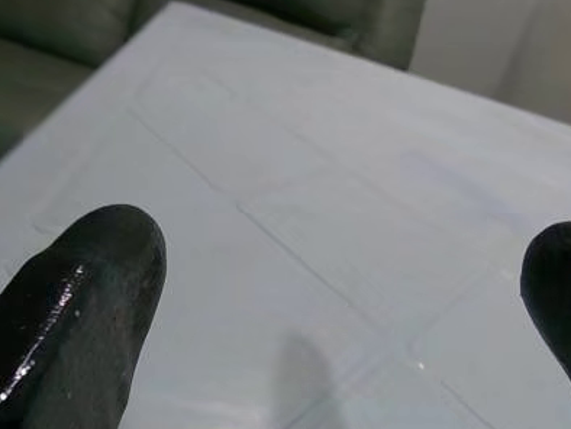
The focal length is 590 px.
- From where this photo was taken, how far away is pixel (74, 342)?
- Maybe 2.7 inches.
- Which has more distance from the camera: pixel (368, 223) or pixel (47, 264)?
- My answer is pixel (368, 223).
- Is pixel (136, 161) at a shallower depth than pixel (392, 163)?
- yes
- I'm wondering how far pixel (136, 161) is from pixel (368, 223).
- That's roughly 5.1 inches.
